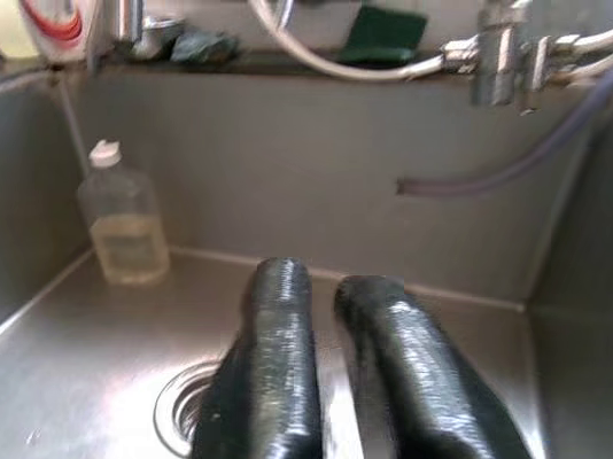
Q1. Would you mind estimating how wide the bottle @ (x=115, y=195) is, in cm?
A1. I'd say 7.5 centimetres.

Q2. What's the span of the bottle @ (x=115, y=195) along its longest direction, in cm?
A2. Maybe 15.8 centimetres.

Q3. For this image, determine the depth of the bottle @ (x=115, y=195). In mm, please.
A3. I'd estimate 473 millimetres.

